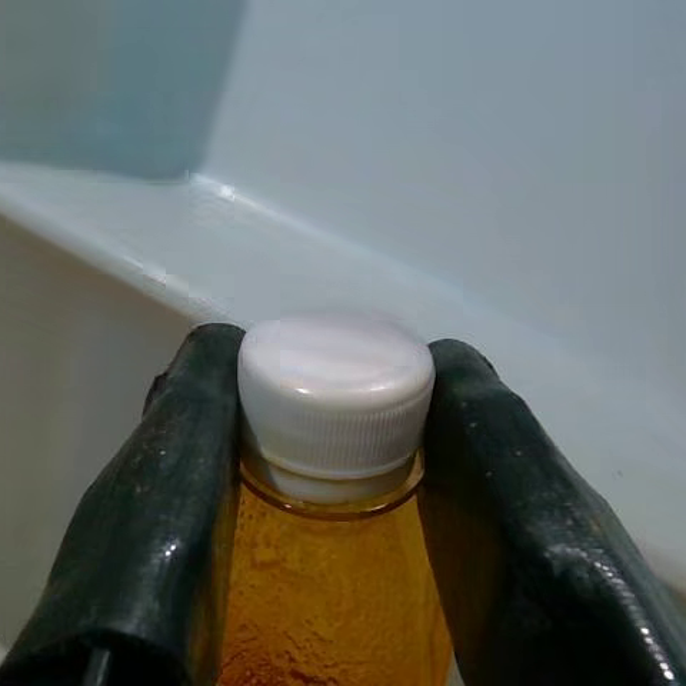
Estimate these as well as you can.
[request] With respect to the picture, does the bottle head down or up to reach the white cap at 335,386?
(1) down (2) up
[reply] (2)
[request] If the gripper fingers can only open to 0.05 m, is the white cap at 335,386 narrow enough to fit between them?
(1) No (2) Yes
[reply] (2)
